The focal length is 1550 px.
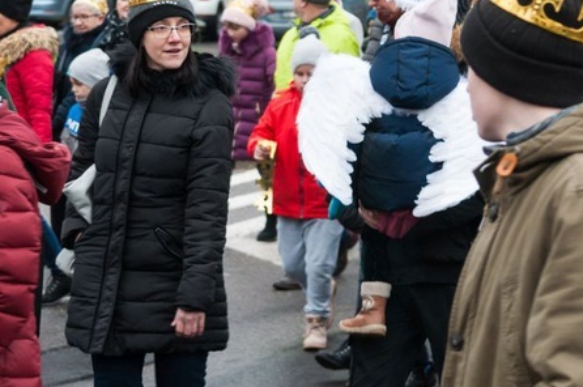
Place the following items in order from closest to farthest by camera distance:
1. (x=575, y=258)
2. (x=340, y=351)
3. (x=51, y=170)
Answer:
1. (x=575, y=258)
2. (x=51, y=170)
3. (x=340, y=351)

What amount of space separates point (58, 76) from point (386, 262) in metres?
5.33

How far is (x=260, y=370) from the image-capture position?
8097 mm

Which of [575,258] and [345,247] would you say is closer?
[575,258]

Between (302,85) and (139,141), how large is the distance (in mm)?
3760

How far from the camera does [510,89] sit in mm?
2861

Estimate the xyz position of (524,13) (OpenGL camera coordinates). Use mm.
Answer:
(435, 335, -2881)

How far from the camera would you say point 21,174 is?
4656 mm

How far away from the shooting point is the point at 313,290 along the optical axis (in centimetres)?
851

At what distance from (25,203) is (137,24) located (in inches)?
41.7

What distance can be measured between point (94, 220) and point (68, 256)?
0.48 meters

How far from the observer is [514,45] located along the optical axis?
286cm

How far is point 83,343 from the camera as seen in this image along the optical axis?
5292 millimetres

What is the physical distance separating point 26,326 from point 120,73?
1.24 metres

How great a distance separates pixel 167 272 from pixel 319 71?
35.1 inches

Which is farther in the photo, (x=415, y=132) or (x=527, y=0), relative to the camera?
(x=415, y=132)

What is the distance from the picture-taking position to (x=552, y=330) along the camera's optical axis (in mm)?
2583

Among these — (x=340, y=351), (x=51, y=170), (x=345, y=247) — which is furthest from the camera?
(x=345, y=247)

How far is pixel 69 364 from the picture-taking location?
8.10 meters

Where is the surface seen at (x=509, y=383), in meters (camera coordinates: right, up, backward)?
(0.38, -0.33, -2.71)

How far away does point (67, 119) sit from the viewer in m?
9.56

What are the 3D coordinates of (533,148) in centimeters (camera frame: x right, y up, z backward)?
(43, 8, -271)

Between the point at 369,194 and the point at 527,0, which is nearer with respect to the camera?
the point at 527,0
